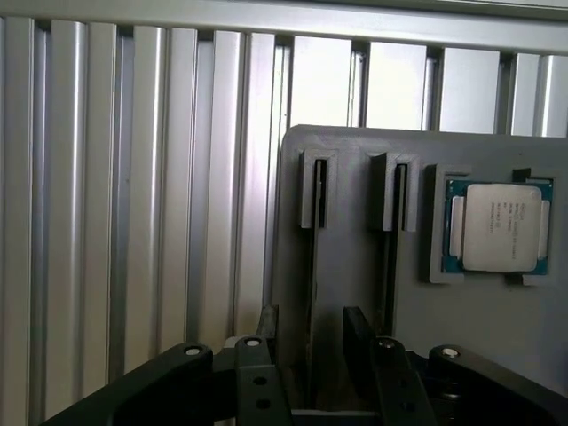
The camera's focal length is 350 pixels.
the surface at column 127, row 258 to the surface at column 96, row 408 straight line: 113 millimetres
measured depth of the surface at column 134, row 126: 177 millimetres
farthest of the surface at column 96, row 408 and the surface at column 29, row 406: the surface at column 29, row 406
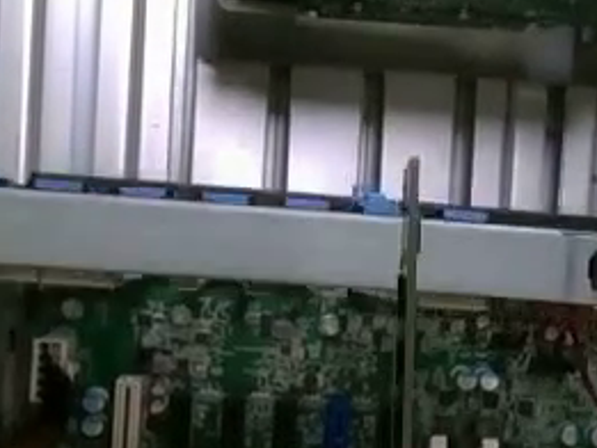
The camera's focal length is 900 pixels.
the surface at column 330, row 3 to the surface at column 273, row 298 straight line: 115 millimetres
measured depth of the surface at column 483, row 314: 361 millimetres
